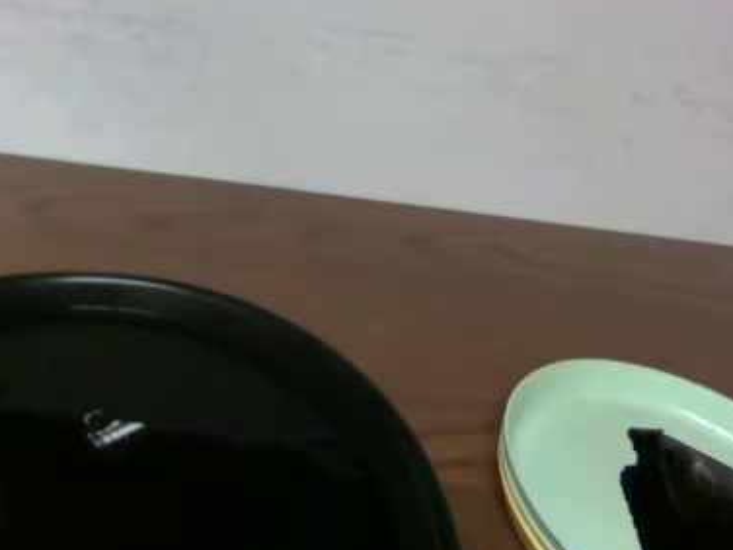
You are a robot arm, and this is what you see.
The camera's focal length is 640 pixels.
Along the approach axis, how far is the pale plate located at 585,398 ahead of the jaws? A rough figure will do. 9 inches
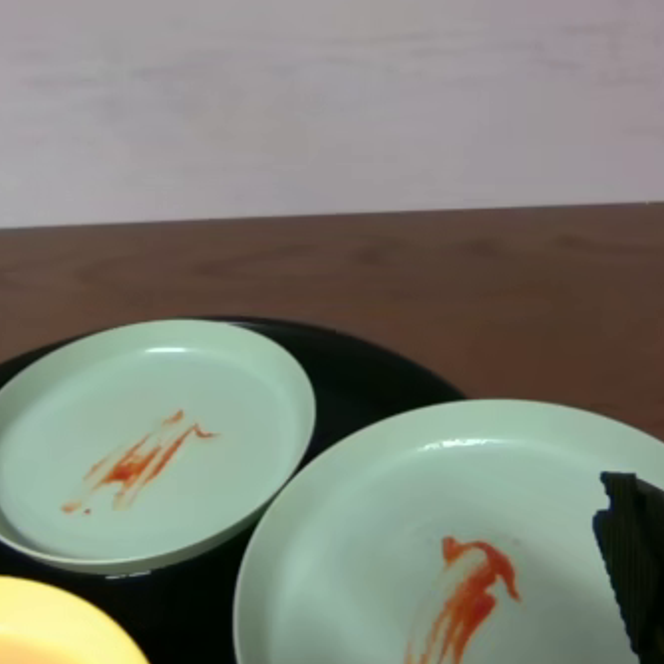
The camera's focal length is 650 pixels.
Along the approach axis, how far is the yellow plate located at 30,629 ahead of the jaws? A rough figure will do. 4 inches
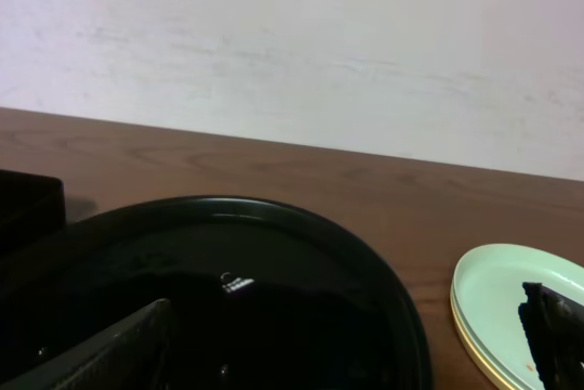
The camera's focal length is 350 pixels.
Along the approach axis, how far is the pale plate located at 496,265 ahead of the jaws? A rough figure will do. 9 inches
